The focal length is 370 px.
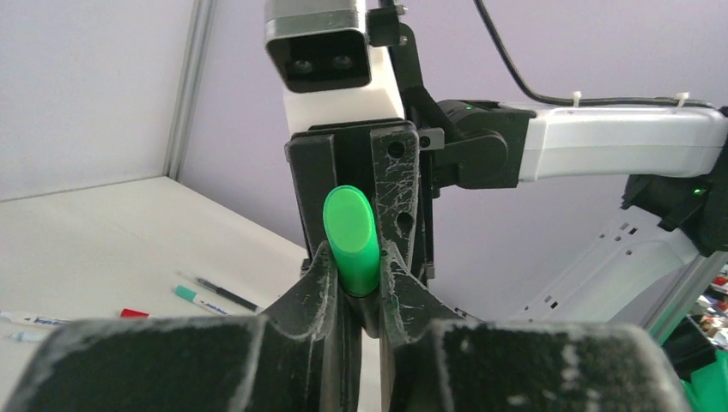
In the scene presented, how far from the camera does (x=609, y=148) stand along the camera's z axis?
28.6 centimetres

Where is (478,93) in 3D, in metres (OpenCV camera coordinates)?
(0.202, -0.203, 0.659)

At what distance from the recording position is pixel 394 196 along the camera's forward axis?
165 millimetres

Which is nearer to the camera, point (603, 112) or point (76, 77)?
point (603, 112)

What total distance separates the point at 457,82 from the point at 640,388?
694mm

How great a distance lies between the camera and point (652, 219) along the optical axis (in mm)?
340

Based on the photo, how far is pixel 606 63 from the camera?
0.597 m

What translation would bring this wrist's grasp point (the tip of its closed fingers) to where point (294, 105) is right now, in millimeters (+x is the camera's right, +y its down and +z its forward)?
(-34, -68, 33)

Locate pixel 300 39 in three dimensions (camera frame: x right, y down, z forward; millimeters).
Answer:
(-26, -67, 146)

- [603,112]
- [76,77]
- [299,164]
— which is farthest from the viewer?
[76,77]

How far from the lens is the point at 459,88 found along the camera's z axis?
0.666 m

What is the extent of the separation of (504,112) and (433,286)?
546mm

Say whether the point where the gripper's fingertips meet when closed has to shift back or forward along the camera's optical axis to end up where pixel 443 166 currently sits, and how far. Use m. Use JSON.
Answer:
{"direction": "forward", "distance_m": 0.105}

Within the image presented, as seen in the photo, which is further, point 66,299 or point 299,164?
point 66,299

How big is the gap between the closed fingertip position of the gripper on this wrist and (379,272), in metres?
0.027

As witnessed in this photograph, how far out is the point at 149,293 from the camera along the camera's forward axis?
0.494 m

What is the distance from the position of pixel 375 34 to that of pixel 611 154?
0.233 m

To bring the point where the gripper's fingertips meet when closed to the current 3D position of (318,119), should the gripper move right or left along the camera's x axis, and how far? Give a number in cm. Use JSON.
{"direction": "left", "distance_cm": 2.2}

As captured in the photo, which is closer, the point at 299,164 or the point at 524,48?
the point at 299,164

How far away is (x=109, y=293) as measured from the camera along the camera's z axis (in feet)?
1.531

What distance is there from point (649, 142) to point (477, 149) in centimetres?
15.5

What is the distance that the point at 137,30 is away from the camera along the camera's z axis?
26.29 inches

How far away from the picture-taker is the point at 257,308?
0.534m

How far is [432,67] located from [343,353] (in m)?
0.647

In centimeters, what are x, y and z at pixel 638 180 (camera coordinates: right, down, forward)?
(25.7, -2.5, 34.5)

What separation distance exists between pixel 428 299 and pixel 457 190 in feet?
2.069

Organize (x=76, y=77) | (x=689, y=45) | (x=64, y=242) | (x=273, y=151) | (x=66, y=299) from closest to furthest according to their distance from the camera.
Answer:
(x=66, y=299) < (x=64, y=242) < (x=689, y=45) < (x=76, y=77) < (x=273, y=151)
